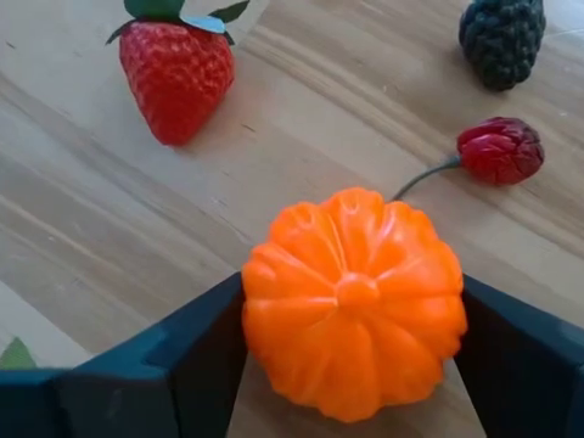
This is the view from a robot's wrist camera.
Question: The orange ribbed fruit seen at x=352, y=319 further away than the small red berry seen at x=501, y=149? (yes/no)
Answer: No

